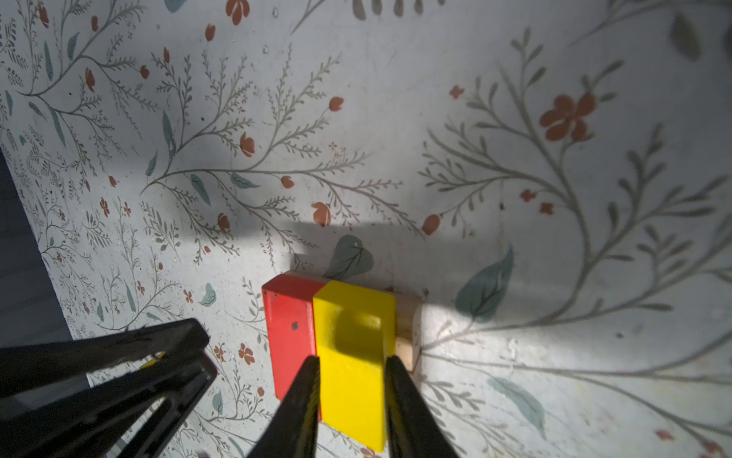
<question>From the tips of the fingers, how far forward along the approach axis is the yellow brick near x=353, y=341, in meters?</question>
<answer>0.006 m</answer>
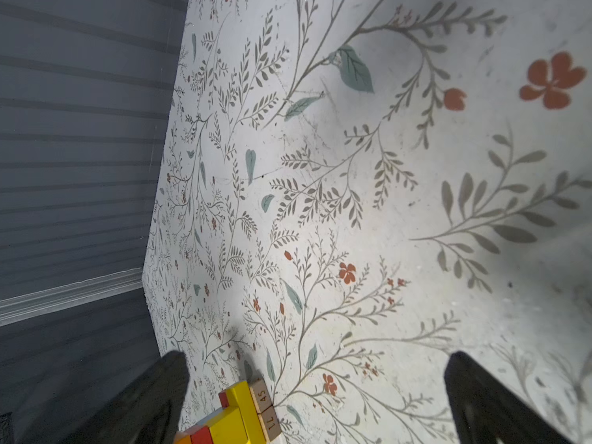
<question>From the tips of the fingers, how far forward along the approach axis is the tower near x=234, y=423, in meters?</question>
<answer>0.082 m</answer>
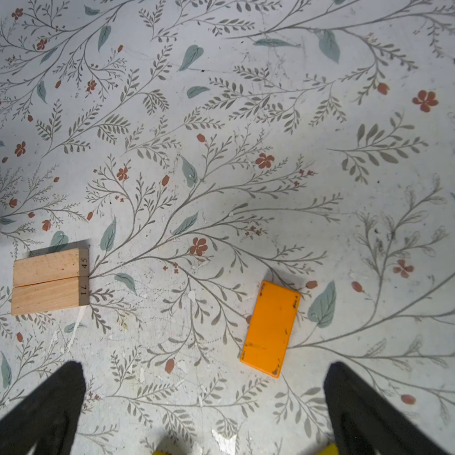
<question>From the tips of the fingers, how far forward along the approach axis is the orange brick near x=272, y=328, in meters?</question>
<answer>0.075 m</answer>
